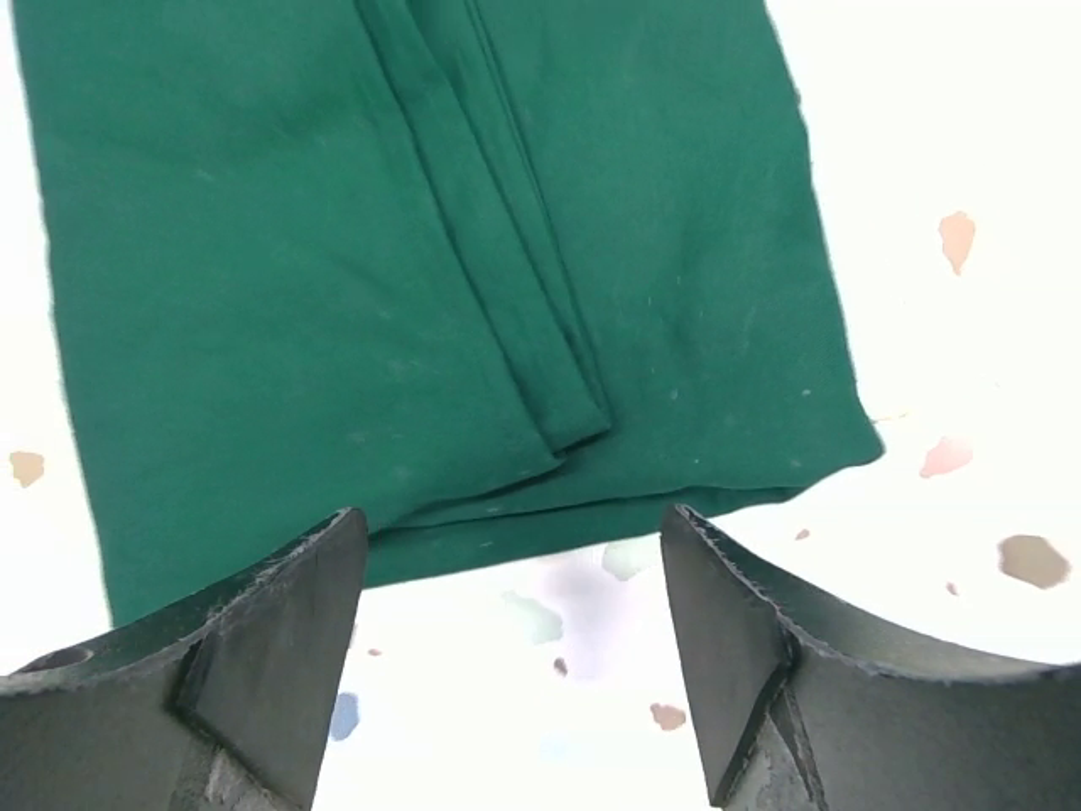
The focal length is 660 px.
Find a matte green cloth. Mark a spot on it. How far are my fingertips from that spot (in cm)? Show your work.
Where the fingertips would meet: at (515, 520), depth: about 14.8 cm
Matte green cloth: at (467, 271), depth: about 19.8 cm
Forward = object depth - fingertip depth = 19.8 - 14.8 = 5.0 cm
Right of the fingertips: about -1.7 cm
Down from the fingertips: about -6.6 cm
Total distance = sqrt(forward^2 + right^2 + down^2) = sqrt(5.0^2 + (-1.7)^2 + (-6.6)^2) = 8.5 cm
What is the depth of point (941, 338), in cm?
20.6
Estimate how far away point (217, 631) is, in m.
0.082
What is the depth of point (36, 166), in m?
0.217
